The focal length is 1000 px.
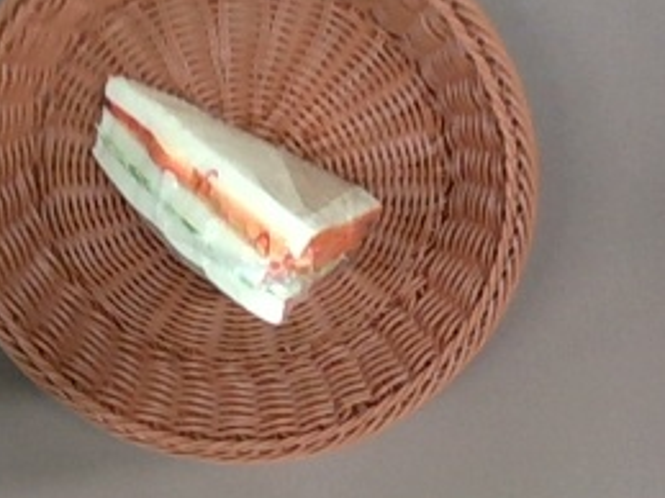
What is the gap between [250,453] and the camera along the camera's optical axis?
537 millimetres

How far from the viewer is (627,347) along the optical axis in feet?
1.948

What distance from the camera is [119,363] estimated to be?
1.782 feet

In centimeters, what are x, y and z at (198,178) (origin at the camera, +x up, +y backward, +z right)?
(3.2, -45.2, -6.1)

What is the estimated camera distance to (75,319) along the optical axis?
539 millimetres

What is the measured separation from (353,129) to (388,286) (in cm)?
9.2

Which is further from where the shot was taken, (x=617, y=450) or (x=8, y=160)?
(x=617, y=450)

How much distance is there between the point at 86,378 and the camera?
52.9cm

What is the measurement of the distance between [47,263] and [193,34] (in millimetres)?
147

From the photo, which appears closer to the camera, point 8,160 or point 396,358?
point 8,160

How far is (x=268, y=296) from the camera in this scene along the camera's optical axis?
432 mm

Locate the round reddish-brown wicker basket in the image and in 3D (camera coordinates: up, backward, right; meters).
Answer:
[432, 296], at (-0.026, -0.542, 0.054)

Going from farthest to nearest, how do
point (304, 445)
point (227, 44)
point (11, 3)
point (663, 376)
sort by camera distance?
point (663, 376)
point (304, 445)
point (227, 44)
point (11, 3)

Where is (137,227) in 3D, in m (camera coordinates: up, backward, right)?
(0.012, -0.532, -0.105)

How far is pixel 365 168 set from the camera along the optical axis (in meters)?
0.528

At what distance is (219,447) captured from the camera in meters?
0.534

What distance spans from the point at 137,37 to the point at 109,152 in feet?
0.197

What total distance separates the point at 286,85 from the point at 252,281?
124 millimetres
